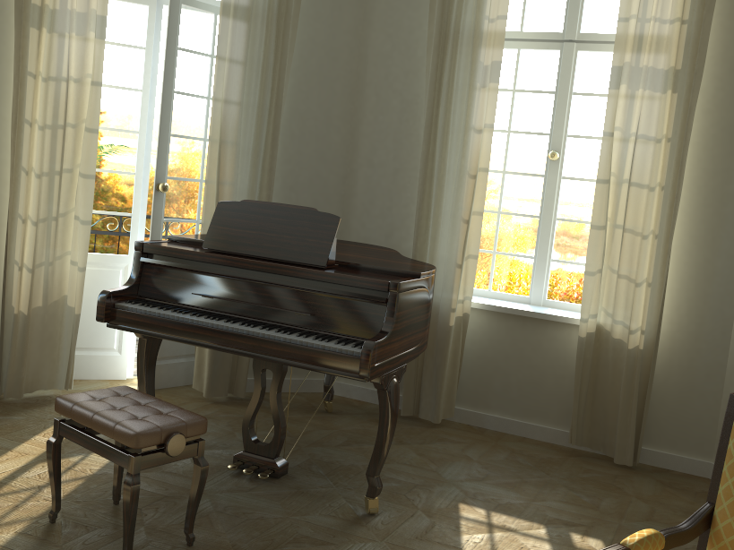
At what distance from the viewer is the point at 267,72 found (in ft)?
17.4

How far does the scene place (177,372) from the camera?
569 cm

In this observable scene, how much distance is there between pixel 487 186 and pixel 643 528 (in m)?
2.60

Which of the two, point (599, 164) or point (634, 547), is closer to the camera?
point (634, 547)

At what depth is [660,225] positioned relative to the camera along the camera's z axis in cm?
483

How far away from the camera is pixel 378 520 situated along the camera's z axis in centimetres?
381

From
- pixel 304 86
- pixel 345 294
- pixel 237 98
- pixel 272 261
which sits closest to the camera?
pixel 345 294

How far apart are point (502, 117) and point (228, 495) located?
326 cm

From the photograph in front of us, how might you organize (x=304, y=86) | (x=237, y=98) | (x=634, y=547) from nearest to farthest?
1. (x=634, y=547)
2. (x=237, y=98)
3. (x=304, y=86)

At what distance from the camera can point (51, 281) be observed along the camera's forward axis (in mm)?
5043

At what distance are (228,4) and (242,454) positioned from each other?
2885 mm

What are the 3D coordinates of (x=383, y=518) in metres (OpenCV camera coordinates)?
(0.08, 1.17, 3.85)

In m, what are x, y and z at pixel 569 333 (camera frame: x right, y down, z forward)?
(1.34, 0.39, 5.26)

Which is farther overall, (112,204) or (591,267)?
(112,204)

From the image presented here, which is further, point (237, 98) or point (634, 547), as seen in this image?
point (237, 98)

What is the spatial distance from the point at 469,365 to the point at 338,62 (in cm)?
235

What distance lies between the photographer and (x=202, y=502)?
12.5ft

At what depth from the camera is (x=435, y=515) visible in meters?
3.95

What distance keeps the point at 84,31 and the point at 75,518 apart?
2.95 m

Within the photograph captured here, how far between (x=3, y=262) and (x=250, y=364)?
1788 millimetres

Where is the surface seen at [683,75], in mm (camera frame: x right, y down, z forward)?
(1888, -1190, 4722)

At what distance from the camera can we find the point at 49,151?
192 inches

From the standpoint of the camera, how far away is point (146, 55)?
5.46 meters
